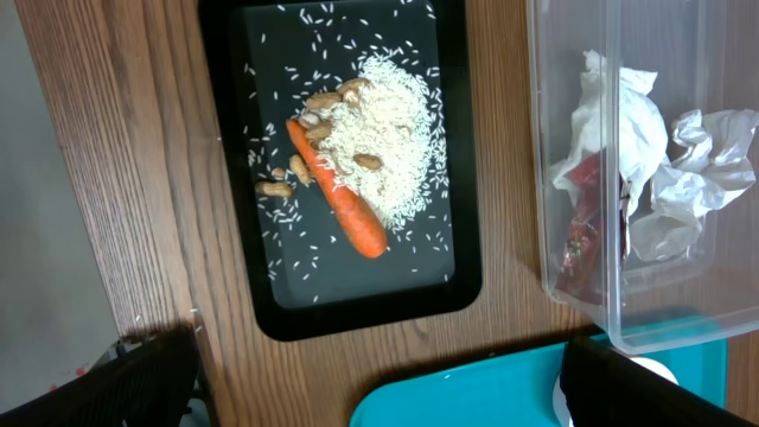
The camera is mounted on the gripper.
- What's the distance from the claw tips to the carrot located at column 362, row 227?
- 21.9cm
- Left or right of the gripper: the teal tray located at column 491, row 392?
- Right
- Say how far the tool tip is from the black tray located at column 359, row 292.
- 25.5cm
- What is the projected distance from the fingertips to the teal tray located at column 491, row 392 along the approach direction?
- 20.0cm
